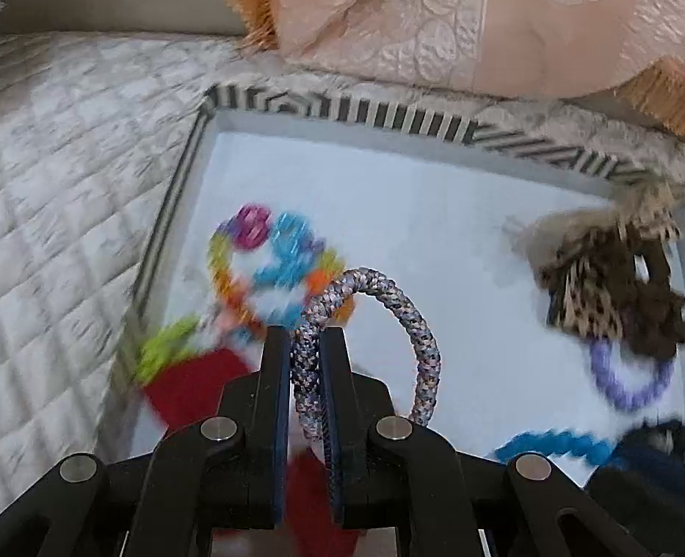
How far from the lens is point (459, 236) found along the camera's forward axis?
23.8 cm

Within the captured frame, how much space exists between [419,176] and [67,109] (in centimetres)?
24.1

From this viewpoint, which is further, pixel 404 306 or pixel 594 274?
pixel 594 274

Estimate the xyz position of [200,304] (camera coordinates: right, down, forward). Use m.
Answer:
(-0.066, 0.013, 0.206)

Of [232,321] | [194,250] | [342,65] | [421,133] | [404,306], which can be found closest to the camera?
[404,306]

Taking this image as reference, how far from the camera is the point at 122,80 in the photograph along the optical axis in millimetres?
275

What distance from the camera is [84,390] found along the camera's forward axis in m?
0.188

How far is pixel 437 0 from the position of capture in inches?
9.70

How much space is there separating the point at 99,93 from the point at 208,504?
29.8 cm

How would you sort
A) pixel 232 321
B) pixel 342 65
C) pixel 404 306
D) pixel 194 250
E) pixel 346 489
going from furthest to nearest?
1. pixel 342 65
2. pixel 194 250
3. pixel 232 321
4. pixel 404 306
5. pixel 346 489

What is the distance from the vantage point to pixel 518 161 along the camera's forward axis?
0.247m

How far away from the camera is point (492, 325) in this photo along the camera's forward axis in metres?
0.220

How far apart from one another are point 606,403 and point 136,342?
0.771 ft

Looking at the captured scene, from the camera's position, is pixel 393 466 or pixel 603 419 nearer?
pixel 393 466

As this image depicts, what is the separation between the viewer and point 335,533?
0.159 metres

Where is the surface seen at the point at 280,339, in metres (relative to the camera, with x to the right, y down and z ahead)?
(-0.016, 0.016, 0.115)

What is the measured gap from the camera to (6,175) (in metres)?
0.227

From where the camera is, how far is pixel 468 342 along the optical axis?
215 millimetres

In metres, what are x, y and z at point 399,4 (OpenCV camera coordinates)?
(0.041, -0.176, 0.255)

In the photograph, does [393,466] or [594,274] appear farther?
[594,274]

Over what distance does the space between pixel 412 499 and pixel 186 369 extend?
0.134 metres

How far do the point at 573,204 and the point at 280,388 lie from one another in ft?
0.786

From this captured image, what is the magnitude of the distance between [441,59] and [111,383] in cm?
26.6
